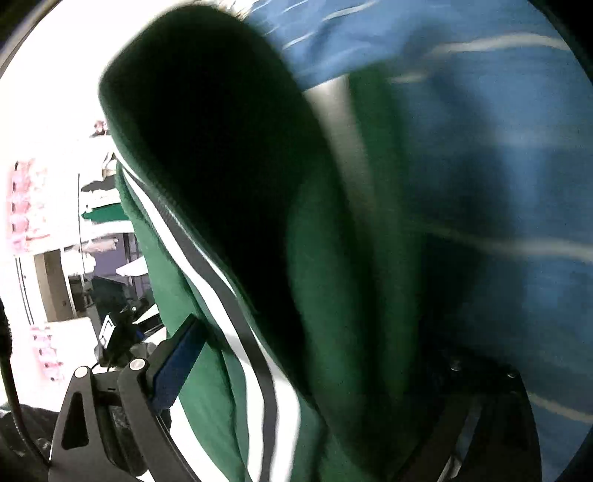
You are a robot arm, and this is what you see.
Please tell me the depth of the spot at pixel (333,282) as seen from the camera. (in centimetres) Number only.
6.1
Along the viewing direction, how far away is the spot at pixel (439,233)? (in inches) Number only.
2.4
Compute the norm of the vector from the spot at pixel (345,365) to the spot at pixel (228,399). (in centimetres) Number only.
9.0
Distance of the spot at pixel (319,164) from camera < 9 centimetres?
yes
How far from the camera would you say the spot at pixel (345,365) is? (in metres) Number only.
0.062
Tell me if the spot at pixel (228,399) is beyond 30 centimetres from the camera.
no
